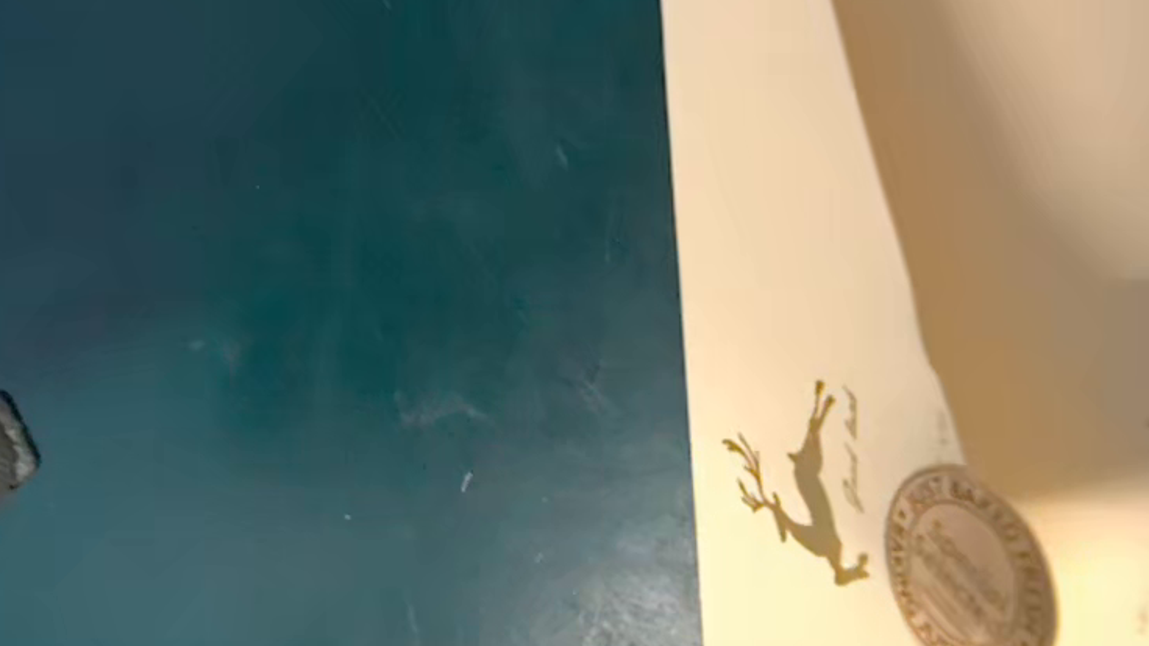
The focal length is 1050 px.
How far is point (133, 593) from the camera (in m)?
0.248
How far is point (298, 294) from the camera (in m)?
0.195
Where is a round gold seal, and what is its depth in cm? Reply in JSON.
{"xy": [964, 554], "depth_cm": 14.5}
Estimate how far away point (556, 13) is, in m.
0.154
